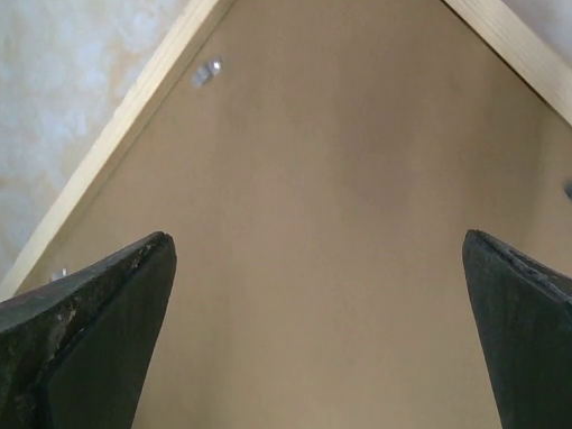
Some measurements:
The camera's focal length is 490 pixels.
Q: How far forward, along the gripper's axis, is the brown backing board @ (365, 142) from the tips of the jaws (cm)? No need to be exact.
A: 9 centimetres.
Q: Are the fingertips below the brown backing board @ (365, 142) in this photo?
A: Yes.
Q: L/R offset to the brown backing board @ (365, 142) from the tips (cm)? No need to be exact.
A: Right by 2 centimetres.
